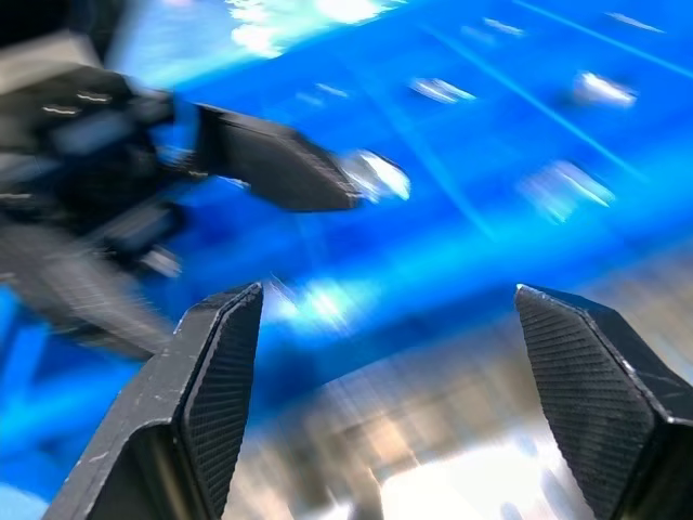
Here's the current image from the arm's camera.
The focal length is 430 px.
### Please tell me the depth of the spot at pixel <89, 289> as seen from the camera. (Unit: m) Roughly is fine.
0.10 meters or so.

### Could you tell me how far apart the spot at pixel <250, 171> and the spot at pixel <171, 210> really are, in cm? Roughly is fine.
~3 centimeters

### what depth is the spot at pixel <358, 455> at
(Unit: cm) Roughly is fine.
It's about 13 centimeters away.

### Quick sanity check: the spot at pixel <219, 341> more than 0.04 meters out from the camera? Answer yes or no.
yes

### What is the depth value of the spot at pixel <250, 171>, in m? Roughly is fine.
The camera is 0.14 meters from the spot at pixel <250, 171>.

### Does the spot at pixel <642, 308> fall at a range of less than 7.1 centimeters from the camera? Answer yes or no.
no

